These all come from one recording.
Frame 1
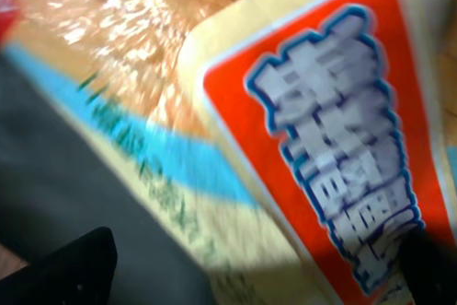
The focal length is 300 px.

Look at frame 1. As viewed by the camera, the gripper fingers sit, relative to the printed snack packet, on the left.
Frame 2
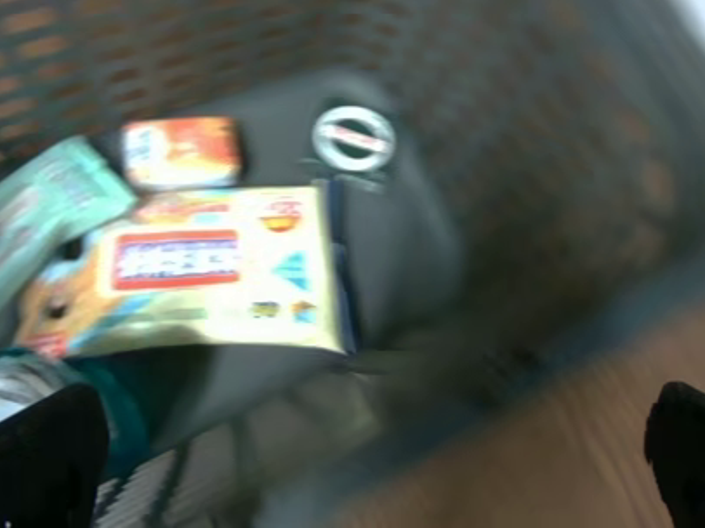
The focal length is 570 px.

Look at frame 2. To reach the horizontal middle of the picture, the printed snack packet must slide right.
